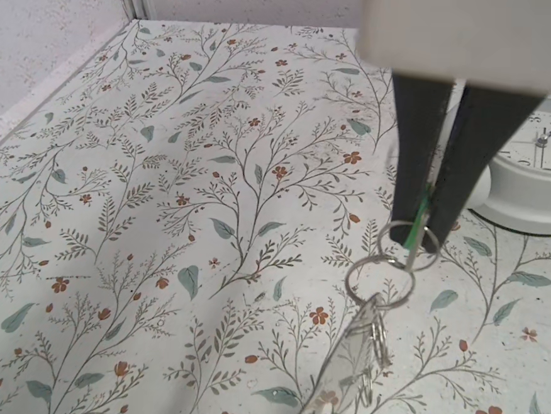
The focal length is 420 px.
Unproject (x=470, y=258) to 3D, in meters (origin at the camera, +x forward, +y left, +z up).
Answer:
(0.367, -0.153, -0.040)

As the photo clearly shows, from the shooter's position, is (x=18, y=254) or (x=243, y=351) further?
(x=18, y=254)

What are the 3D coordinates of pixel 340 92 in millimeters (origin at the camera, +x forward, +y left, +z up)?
(539, -74, 130)

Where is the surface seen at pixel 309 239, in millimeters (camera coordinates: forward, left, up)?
(392, -26, -28)

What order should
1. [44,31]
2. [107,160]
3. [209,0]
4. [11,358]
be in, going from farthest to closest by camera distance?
[209,0] → [44,31] → [107,160] → [11,358]

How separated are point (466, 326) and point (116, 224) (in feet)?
1.05

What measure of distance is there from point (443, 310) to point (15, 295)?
0.37 meters

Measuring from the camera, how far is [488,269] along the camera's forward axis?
360 millimetres

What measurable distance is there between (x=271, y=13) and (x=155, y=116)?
1.020 feet

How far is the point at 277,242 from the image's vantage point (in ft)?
1.28

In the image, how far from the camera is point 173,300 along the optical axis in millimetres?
354

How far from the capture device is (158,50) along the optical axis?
662 mm

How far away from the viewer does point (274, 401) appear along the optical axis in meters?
0.29

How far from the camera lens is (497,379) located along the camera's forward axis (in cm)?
30.3

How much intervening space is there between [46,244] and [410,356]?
1.142 ft

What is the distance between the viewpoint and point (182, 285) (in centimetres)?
36.4

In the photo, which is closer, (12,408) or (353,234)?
(12,408)

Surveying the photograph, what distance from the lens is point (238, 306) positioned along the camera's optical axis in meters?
0.35

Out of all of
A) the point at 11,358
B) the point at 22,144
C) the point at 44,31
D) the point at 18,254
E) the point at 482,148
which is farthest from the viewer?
the point at 44,31

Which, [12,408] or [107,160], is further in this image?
[107,160]

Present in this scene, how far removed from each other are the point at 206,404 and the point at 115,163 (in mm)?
298

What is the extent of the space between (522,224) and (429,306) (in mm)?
107

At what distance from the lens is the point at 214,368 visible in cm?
31.2
